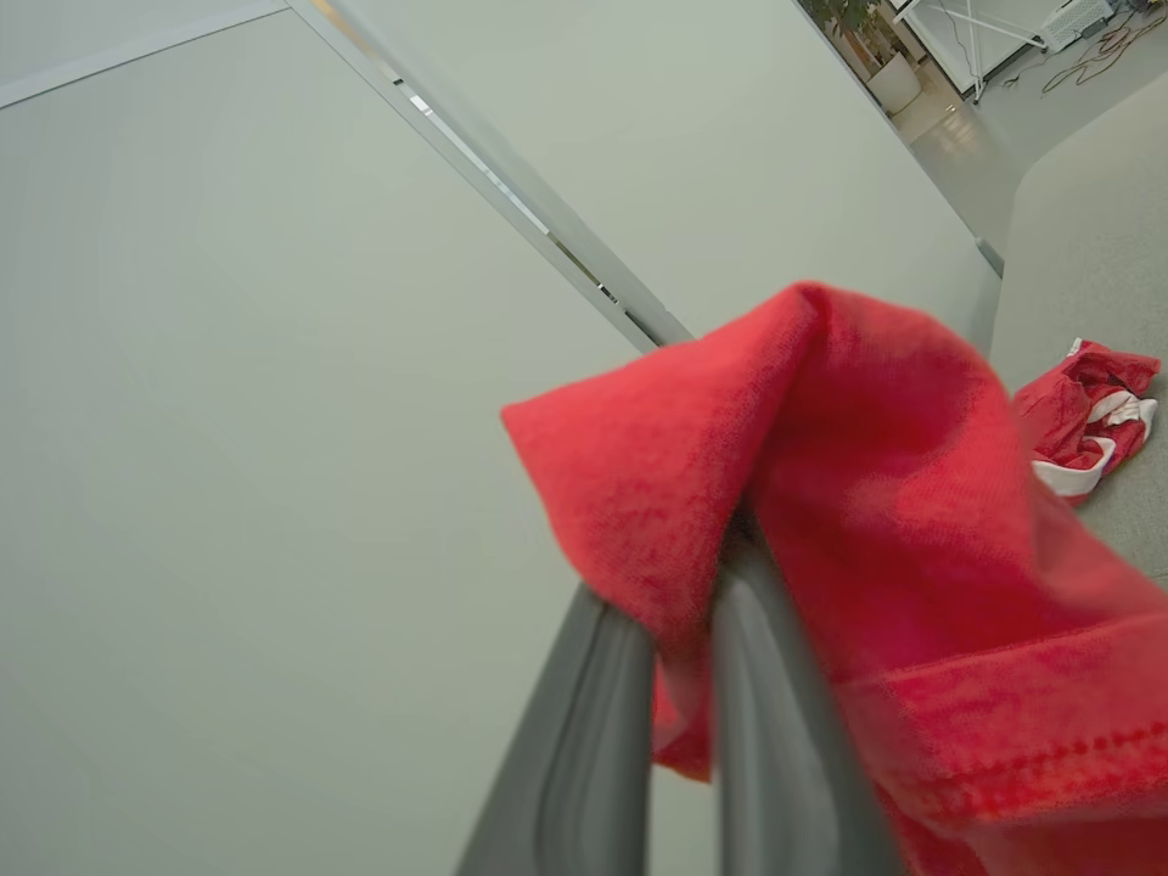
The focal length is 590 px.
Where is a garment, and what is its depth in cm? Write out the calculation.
Position in the image: (1083, 409)
Edges: (1053, 369), (1131, 455)
Apparent span = √((1131 − 1053)² + (455 − 369)²) = 116 px
True span ≈ 9.8 cm
Depth = focal length × true span ÷ apparent span = 590 × 9.8 ÷ 116 = 49.8 cm
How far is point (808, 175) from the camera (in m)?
1.066
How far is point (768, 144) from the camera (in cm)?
102.6
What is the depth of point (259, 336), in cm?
49.9
